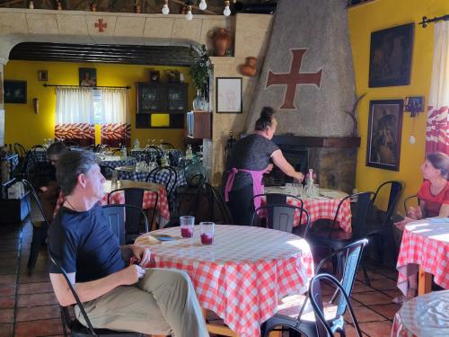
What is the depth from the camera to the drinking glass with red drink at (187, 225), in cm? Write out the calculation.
Edges: (187, 215), (187, 238)
True size parallel to the image plane ≈ 13.0 cm
Size in pixels = 238 − 215 = 23 px
Focal length ≈ 510 px
Depth = focal length × true size / size in pixels = 510 × 13.0 / 23 = 288.3 cm
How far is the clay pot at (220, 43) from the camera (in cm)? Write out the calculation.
Edges: (222, 27), (222, 56)
True size parallel to the image plane ≈ 39.5 cm
Size in pixels = 56 − 27 = 29 px
Depth = focal length × true size / size in pixels = 510 × 39.5 / 29 = 694.7 cm
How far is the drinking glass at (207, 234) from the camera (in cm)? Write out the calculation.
Edges: (207, 221), (207, 245)
True size parallel to the image plane ≈ 12.9 cm
Size in pixels = 245 − 221 = 24 px
Depth = focal length × true size / size in pixels = 510 × 12.9 / 24 = 274.1 cm
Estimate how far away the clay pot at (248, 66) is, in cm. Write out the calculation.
Edges: (249, 56), (249, 76)
True size parallel to the image plane ≈ 28.1 cm
Size in pixels = 76 − 56 = 20 px
Depth = focal length × true size / size in pixels = 510 × 28.1 / 20 = 716.5 cm
